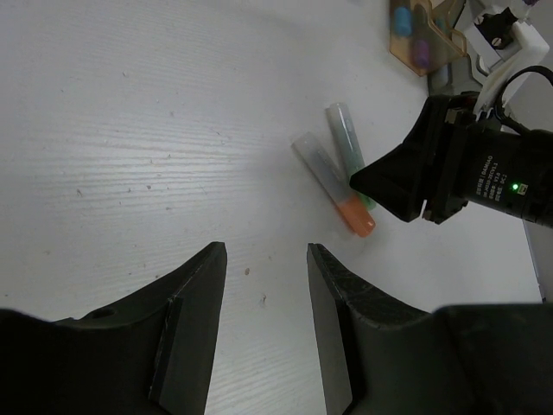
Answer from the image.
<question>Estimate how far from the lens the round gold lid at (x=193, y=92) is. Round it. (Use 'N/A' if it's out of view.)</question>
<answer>N/A</answer>
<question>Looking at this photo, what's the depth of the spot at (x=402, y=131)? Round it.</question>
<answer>43 cm</answer>
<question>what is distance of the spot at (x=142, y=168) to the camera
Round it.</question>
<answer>24 cm</answer>
